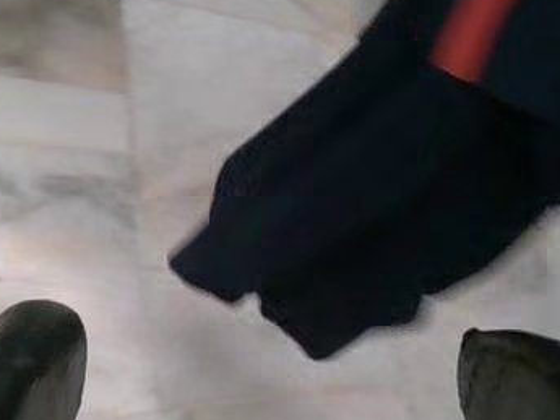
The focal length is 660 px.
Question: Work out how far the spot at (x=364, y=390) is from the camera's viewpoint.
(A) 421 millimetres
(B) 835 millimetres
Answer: B

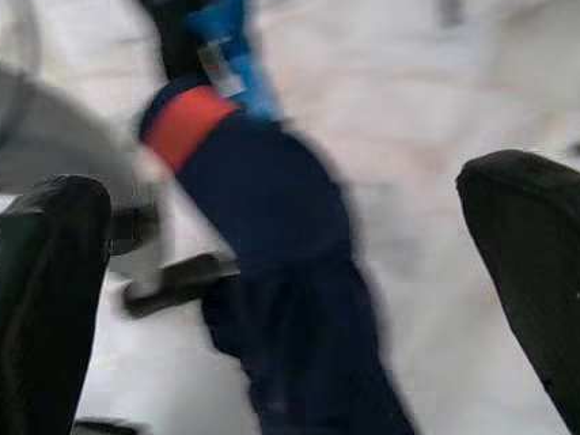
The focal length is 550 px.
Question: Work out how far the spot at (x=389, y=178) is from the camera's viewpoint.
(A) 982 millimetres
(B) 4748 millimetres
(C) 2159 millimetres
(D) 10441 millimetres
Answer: A

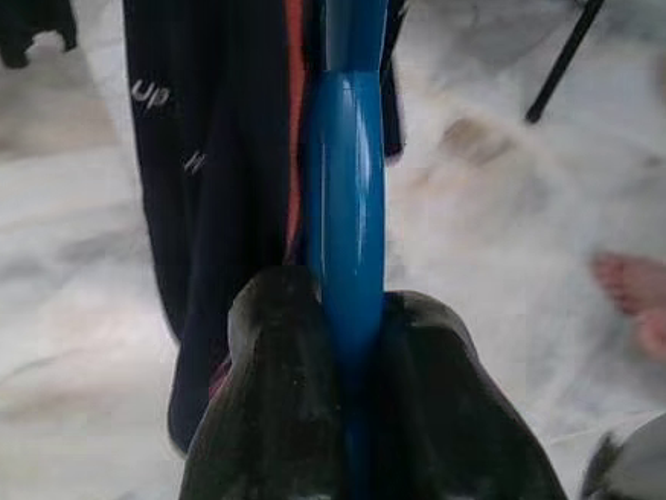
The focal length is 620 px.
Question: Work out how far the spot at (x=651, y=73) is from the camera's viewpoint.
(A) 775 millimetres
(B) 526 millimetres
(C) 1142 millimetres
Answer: C

